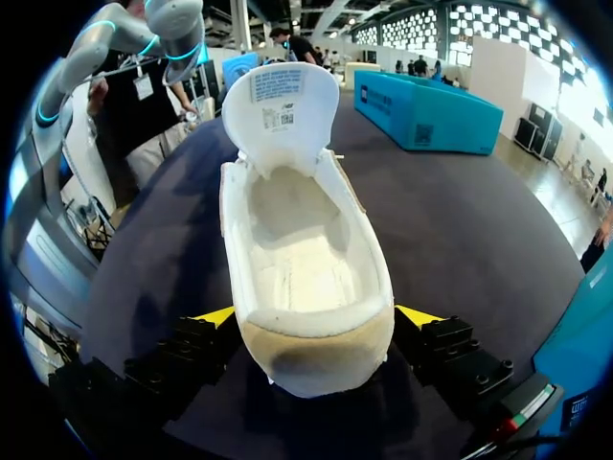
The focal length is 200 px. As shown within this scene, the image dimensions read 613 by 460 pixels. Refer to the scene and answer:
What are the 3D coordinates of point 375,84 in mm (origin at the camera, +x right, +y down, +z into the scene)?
(138, -373, 382)

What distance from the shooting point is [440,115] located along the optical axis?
0.956ft

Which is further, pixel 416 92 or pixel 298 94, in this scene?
pixel 416 92

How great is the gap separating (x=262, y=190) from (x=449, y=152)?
0.419m

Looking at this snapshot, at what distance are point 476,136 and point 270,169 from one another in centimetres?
47.8

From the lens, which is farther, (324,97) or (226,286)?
(226,286)

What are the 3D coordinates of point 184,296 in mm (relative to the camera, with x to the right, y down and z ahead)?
(-150, 67, 180)

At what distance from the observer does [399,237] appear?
216 mm

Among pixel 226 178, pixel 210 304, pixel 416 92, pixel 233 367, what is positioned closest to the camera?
pixel 226 178

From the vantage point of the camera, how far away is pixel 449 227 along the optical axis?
220 millimetres

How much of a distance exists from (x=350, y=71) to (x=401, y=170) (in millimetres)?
2236

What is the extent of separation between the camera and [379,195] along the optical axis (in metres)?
0.266

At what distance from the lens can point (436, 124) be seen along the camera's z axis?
0.307 metres

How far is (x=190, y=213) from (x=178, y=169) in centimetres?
23.2

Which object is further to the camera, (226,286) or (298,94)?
(226,286)

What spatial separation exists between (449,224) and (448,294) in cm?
10.2

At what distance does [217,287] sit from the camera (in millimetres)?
188

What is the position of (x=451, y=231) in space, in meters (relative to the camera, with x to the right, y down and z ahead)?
(0.166, -0.005, 0.216)

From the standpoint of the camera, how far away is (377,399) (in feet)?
0.374

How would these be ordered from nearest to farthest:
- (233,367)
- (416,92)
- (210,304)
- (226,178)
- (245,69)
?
(226,178) → (233,367) → (210,304) → (416,92) → (245,69)

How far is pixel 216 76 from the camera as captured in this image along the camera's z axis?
10.082 feet

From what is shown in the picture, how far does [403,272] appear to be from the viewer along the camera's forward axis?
0.187 meters

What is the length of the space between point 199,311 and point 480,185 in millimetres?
467
